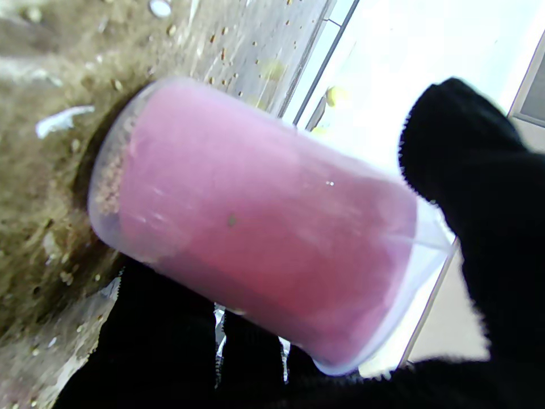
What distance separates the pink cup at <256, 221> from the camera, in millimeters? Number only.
74
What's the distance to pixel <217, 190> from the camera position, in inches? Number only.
2.9
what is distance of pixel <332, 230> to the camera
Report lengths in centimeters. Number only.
7.4
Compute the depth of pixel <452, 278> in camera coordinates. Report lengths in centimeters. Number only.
52.5
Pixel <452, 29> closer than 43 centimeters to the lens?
no
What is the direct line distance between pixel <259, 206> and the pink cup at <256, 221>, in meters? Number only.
0.004
